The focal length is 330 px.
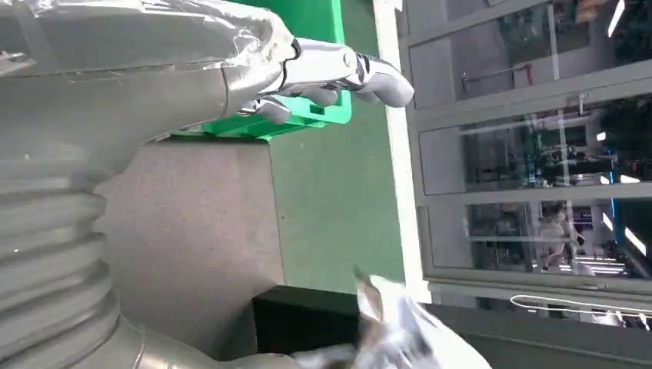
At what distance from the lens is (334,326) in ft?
0.848

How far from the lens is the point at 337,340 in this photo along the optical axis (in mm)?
254

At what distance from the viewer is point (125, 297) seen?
0.211m
